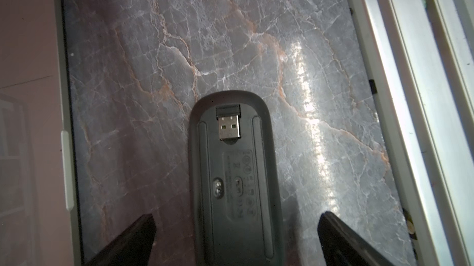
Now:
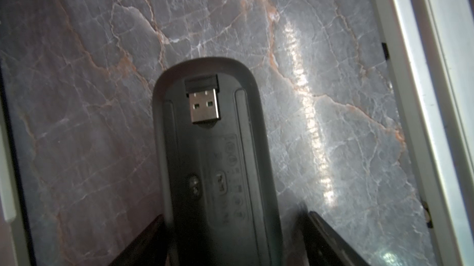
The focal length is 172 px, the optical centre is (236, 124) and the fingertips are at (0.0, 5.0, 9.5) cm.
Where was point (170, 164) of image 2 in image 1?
[201, 169]
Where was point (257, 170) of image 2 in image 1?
[266, 179]
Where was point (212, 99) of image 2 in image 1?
[235, 123]
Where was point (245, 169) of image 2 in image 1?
[257, 177]
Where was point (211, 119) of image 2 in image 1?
[234, 137]
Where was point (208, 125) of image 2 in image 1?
[231, 142]
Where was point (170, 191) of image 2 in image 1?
[200, 190]
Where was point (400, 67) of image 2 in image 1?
[385, 101]
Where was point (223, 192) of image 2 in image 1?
[240, 193]
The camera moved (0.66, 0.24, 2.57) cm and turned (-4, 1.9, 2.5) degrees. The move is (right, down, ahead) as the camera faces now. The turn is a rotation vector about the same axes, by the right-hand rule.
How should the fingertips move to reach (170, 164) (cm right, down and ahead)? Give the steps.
Same point in image 1: (201, 169)
Lens distortion: small
With the camera's turn undone = (201, 169) rotated by (4, -1.9, -2.5) degrees = (197, 158)
Shift in x = 197 - 170 = 27 px
Pixels from centre = 197 - 236 = -39 px
Depth = (focal length · move right - pixels from centre · move ahead) / shift = (172 · 0.66 - (-39) · 2.57) / 27 = (113.52 - (-100.23)) / 27 = 213.75 / 27 = 7.9 cm
Right of the camera ≈ -3.1 cm
Down from the camera ≈ 1.7 cm
Offset = (right, down, depth) - fingertips = (-3.1, 1.7, 7.9) - (0.0, 5.0, 9.5) = (-3.1, -3.3, -1.6) cm
Between the fingers? no
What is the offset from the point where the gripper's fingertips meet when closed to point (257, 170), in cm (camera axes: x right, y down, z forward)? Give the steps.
Same point in image 1: (266, 179)
Lens distortion: small
With the camera's turn undone = (266, 179) rotated by (4, -1.9, -2.5) degrees = (262, 165)
Shift in x = 262 - 257 = 5 px, too small to triangulate
Depth by eye ≈ 7.6 cm
Right of the camera = (x - centre x) · depth / focal length = (257 - 236) · 7.6 / 172 = 0.9 cm
Down from the camera = (y - centre y) · depth / focal length = (170 - 124) · 7.6 / 172 = 2.0 cm
Offset = (right, down, depth) - fingertips = (0.9, 2.0, 7.6) - (0.0, 5.0, 9.5) = (0.9, -3.0, -1.9) cm
Between the fingers? no
